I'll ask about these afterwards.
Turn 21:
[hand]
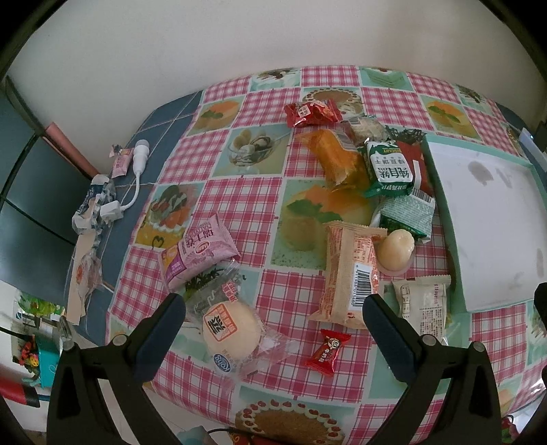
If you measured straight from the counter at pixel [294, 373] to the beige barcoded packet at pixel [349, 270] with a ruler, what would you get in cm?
Estimated: 10.8 cm.

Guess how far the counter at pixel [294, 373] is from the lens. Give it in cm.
Roughly 16.4 cm from the viewpoint.

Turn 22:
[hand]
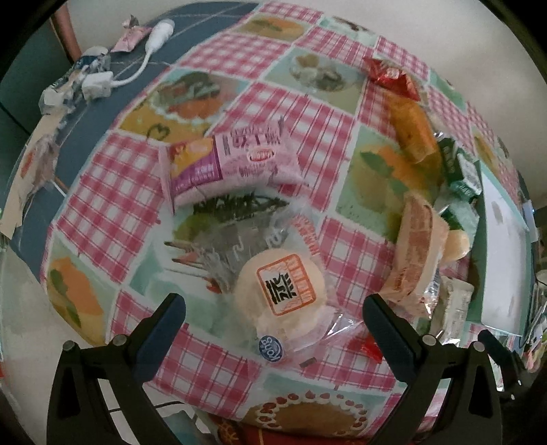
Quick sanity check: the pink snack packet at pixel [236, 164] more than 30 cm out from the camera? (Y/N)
N

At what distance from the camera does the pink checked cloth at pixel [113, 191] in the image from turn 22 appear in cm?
Maybe 14.8 cm.

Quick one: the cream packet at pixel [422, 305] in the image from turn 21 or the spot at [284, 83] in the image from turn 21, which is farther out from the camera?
The spot at [284, 83] in the image from turn 21 is more distant.

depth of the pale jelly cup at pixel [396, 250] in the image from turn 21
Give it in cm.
About 16.2 cm.

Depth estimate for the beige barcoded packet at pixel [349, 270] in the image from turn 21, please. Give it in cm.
It's roughly 16.1 cm from the lens.

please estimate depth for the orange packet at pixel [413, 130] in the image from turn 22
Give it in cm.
I'd say 16.1 cm.

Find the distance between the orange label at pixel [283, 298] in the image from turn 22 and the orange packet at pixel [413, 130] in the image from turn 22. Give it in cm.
~20.7 cm

